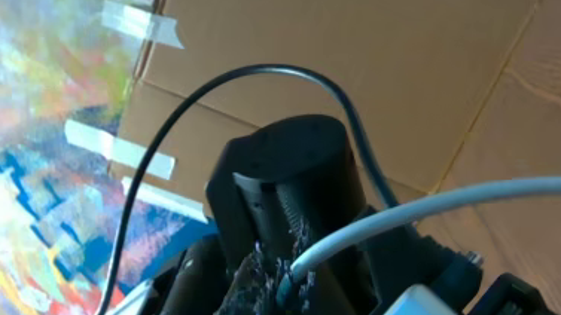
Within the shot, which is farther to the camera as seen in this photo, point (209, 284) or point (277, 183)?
point (209, 284)

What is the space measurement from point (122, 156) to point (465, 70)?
653 mm

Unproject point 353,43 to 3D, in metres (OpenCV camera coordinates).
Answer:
(0.125, -0.197, 0.820)

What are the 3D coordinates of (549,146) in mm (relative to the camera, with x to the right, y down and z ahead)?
(336, -15, 609)

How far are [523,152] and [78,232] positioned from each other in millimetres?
848

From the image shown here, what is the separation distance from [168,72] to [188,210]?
279 mm

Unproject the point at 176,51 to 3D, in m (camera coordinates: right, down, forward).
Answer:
(-0.188, -0.193, 0.855)

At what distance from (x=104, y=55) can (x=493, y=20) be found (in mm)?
684

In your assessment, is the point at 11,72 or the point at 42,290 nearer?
the point at 11,72

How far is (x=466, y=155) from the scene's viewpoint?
835 millimetres

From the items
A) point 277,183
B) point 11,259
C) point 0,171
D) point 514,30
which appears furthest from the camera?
point 11,259

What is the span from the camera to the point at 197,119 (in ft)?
2.95

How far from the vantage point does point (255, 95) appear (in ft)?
2.85

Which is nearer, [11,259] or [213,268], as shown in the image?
[213,268]

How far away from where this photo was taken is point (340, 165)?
0.21m

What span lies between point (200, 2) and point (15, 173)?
52.9cm

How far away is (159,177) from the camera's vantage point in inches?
37.33

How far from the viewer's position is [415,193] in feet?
2.99

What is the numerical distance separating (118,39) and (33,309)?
26.02 inches

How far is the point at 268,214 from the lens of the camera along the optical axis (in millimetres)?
220

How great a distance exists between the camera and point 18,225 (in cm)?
102.4

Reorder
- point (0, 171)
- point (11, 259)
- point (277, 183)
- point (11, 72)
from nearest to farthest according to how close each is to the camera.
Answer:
1. point (277, 183)
2. point (11, 72)
3. point (0, 171)
4. point (11, 259)

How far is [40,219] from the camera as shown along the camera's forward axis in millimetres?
1014
